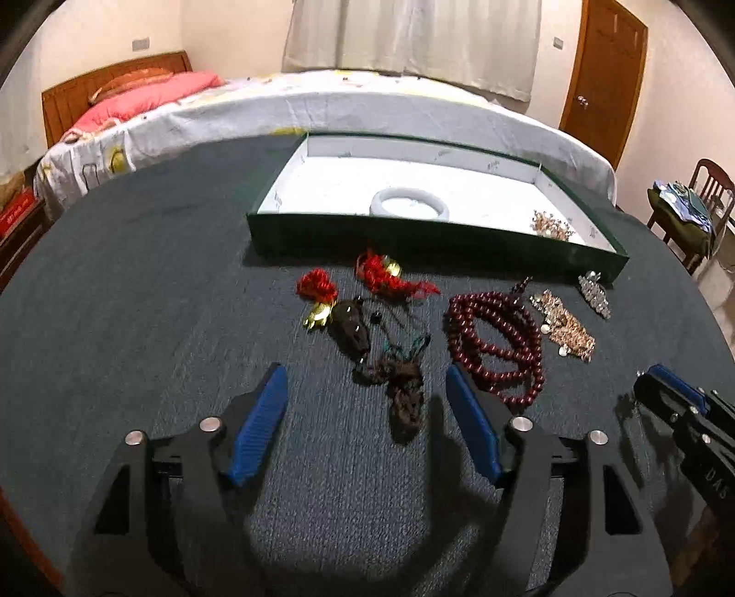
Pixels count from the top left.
1. The dark table at x=138, y=285 vs pixel x=487, y=174: is the first one farther from the camera?
no
2. Camera-to-red beads at x=496, y=340 range?
152 millimetres from the camera.
3. In terms of distance from the camera, by what margin does pixel x=509, y=257 exceed pixel x=291, y=344?
Close to 43 millimetres.
4. Which lies at the greater depth: pixel x=528, y=509 or pixel x=380, y=73?
That's pixel x=380, y=73.
5. How far is pixel x=351, y=80 from where the picture was taken?
Around 807 millimetres.
6. Range to pixel x=405, y=527?
About 84 millimetres from the camera.
